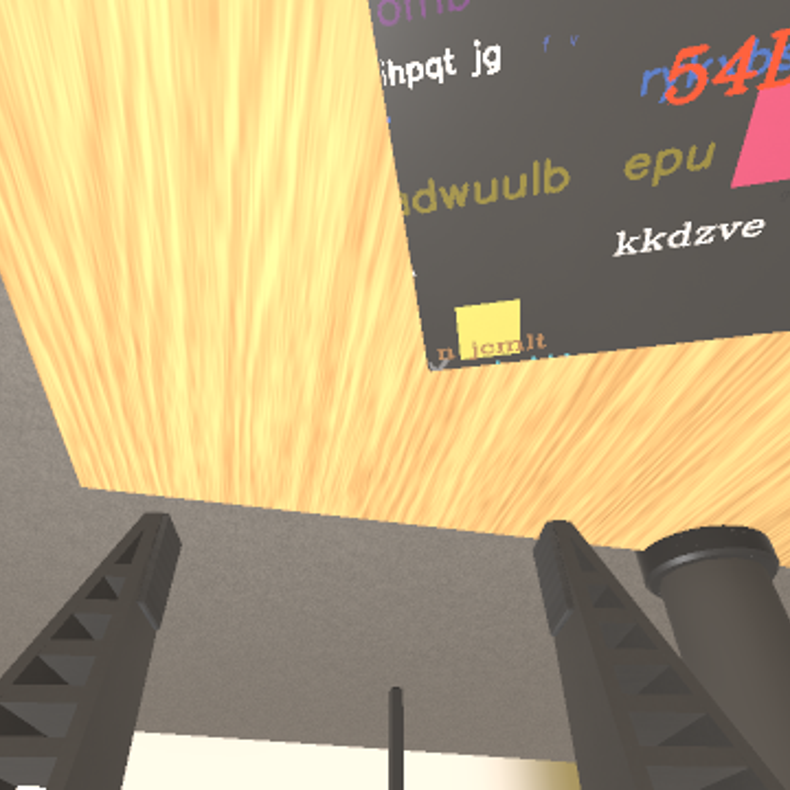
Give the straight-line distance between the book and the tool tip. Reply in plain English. Distance from the fingertips to the book: 5.6 in.
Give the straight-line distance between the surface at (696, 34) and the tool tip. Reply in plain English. Distance from the fingertips to the surface at (696, 34): 6.1 in.
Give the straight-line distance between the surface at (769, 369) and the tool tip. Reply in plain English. Distance from the fingertips to the surface at (769, 369): 10.1 in.
